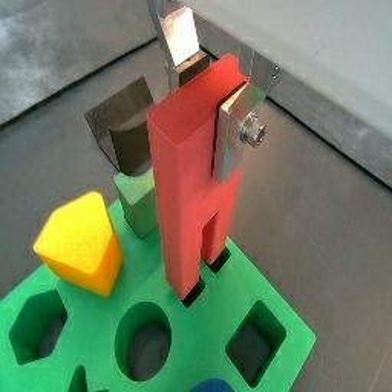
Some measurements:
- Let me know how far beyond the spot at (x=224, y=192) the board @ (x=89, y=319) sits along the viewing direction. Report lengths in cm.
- 5.3 cm.
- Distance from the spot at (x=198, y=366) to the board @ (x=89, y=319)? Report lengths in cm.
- 10.8 cm.
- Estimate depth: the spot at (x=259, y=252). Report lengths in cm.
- 31.5 cm.
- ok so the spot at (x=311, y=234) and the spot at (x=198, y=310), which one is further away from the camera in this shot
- The spot at (x=311, y=234).
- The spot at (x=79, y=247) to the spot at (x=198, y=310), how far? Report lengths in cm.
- 11.8 cm.
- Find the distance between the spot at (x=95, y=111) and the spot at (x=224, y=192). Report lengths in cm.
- 30.8 cm.
